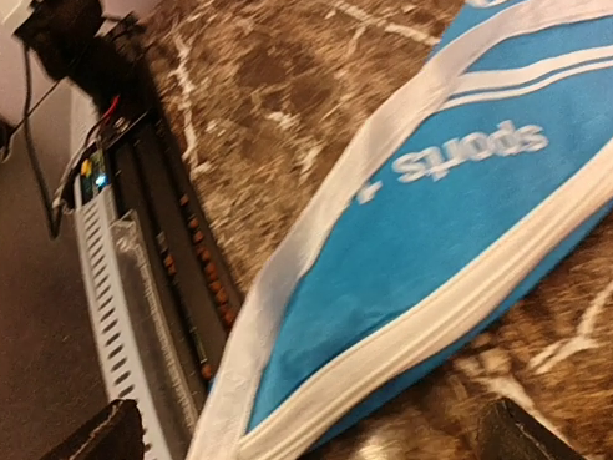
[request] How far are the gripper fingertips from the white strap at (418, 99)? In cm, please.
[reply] around 16.0 cm
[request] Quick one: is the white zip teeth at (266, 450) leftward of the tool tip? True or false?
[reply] true
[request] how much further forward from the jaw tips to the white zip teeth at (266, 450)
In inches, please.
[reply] around 1.4 in
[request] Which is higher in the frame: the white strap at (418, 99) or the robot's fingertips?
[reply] the white strap at (418, 99)
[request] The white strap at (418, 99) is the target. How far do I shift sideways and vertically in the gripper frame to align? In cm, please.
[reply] right 5.3 cm, up 5.1 cm
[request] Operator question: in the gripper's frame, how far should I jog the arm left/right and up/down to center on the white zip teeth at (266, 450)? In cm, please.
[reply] left 1.8 cm, down 6.6 cm
